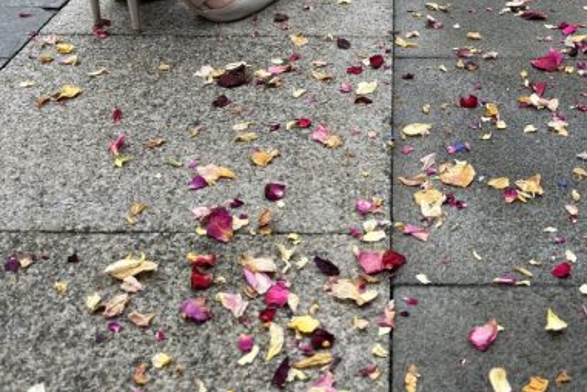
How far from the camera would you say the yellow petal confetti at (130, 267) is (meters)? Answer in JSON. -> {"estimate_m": 1.27}
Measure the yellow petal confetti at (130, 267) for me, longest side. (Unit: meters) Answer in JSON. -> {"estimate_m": 0.05}
